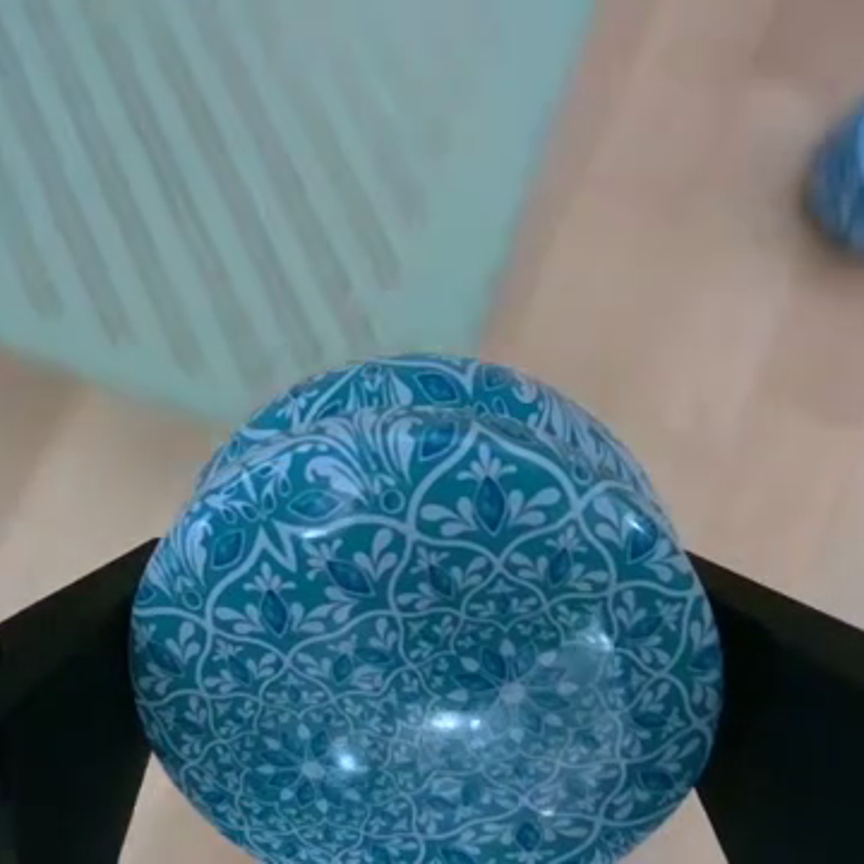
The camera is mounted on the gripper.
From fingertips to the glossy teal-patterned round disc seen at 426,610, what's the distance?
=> 0.040 meters.
